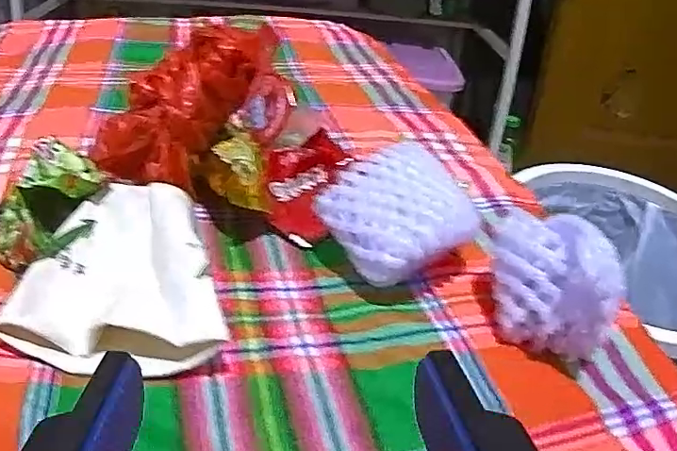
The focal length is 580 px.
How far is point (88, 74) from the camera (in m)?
0.46
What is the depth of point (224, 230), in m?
0.29
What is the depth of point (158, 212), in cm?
23.6
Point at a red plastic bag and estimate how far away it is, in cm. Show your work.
Position in the image: (182, 102)
Edges: (144, 72), (226, 123)
Span in pixels = sqrt((226 - 144)**2 + (123 - 72)**2) = 97 px
Physical span ~ 4.8 cm
Distance = focal length * physical span / span in pixels = 580 * 4.8 / 97 = 28.7 cm
